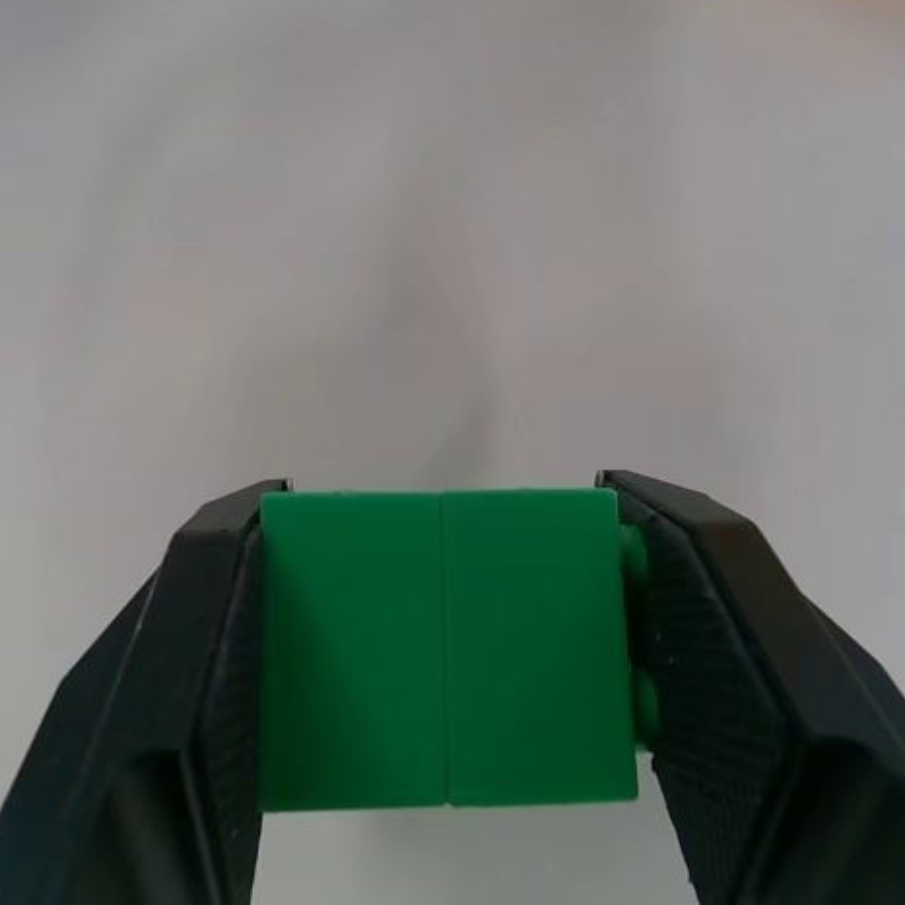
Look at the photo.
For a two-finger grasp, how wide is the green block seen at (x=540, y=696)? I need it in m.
Approximately 0.018 m.

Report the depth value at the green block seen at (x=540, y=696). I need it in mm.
It's about 78 mm away.

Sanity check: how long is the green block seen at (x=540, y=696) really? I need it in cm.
3.1 cm end to end.

